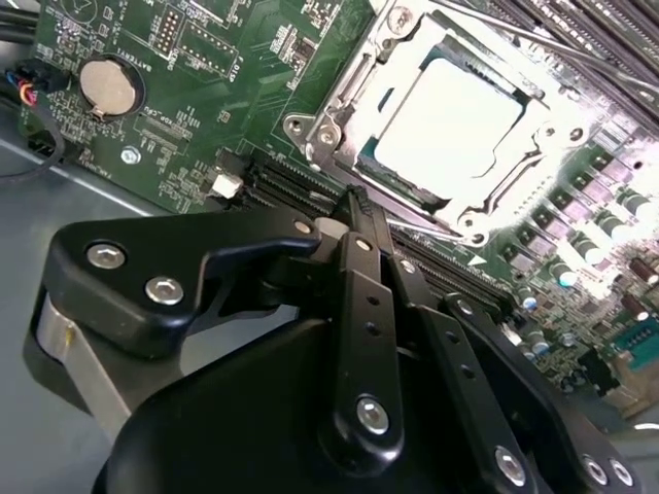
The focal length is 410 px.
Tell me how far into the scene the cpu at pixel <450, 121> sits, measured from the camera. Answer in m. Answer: about 0.150 metres
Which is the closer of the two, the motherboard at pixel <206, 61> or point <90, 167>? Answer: the motherboard at pixel <206, 61>
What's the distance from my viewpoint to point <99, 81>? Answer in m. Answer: about 0.149 metres
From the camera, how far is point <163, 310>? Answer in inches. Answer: about 2.8 inches
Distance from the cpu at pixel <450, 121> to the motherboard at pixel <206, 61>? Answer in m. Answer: about 0.093 metres
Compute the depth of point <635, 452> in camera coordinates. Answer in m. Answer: about 0.177 metres
